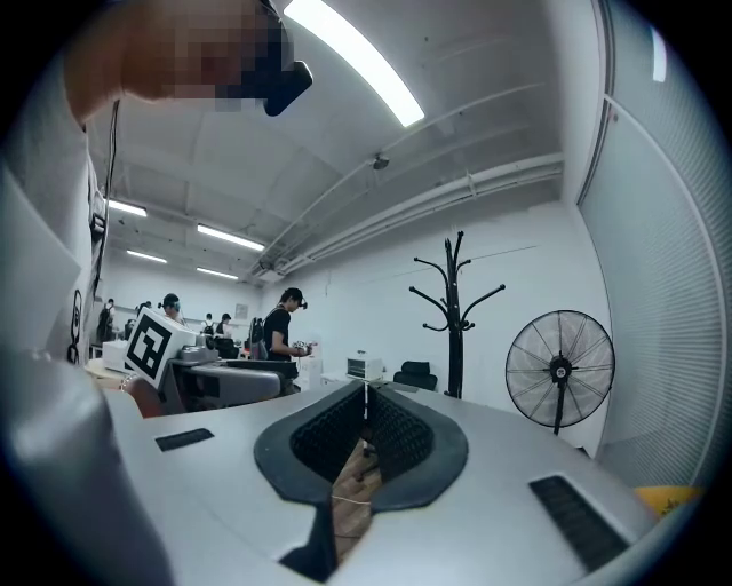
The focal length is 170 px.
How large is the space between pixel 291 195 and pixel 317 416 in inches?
135.90

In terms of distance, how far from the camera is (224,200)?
2.490 metres

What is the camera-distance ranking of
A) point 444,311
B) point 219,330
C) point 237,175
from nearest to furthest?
1. point 444,311
2. point 237,175
3. point 219,330

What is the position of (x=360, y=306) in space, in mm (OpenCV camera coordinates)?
(-128, 194, 2687)

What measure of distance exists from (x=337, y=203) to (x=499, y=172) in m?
2.509

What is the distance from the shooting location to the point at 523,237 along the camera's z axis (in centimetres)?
144.1

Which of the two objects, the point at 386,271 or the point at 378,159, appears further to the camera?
the point at 386,271

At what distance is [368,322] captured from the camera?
2.523 metres

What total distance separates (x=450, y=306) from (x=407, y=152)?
2.238 meters

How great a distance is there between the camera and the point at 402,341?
213.0 centimetres

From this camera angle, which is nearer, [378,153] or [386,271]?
[378,153]

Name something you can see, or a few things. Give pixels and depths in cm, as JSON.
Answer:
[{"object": "stand", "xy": [455, 311], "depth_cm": 63.5}]

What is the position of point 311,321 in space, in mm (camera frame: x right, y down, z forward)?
(-1189, 566, 3457)

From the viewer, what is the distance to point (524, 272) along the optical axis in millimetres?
1400

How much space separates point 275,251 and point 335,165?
106.68 inches

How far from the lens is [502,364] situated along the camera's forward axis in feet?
4.526

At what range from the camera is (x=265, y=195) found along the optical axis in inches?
101.32

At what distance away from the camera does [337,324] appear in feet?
9.630
